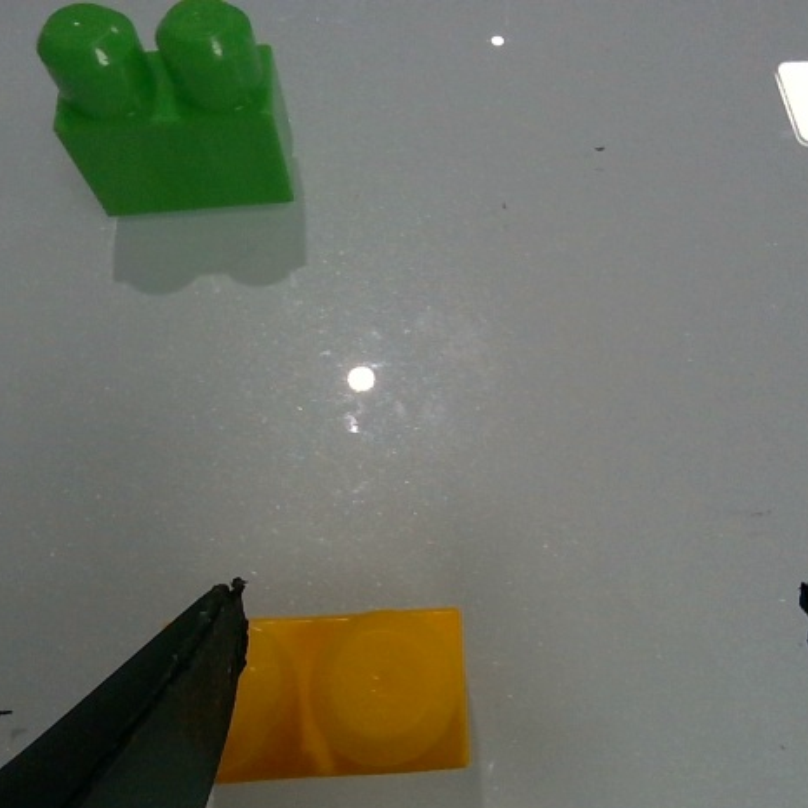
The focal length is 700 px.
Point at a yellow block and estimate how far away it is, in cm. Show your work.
Pixel: (358, 694)
Edge pixels: (334, 617), (344, 773)
Span in pixels = sqrt((344 - 334)**2 + (773 - 617)**2) = 156 px
Physical span ~ 2.7 cm
Distance = focal length * physical span / span in pixels = 700 * 2.7 / 156 = 12.1 cm
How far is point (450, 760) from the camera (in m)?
0.121
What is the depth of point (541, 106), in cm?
26.6
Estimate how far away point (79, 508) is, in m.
0.197
